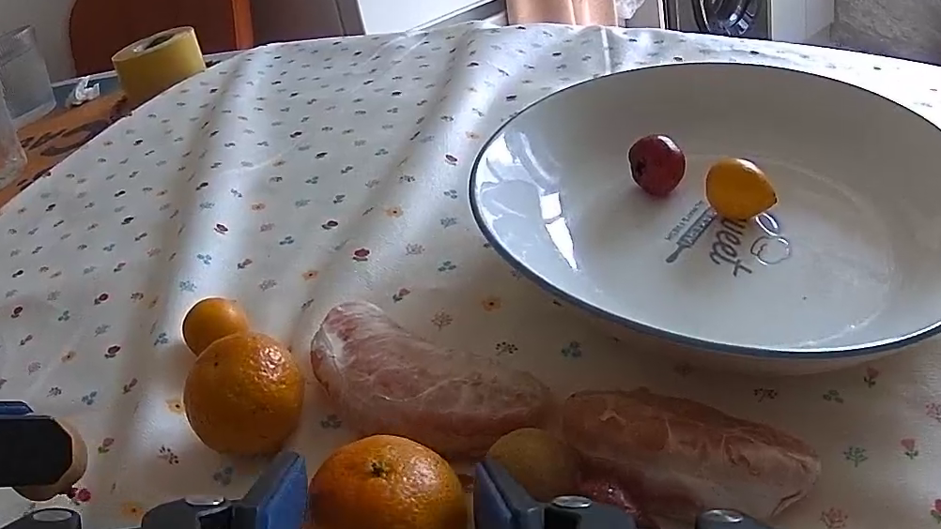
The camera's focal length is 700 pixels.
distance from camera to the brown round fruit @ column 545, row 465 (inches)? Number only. 6.8
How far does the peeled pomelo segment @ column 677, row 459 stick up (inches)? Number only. 0.8
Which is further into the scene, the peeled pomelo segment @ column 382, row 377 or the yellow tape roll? yellow tape roll
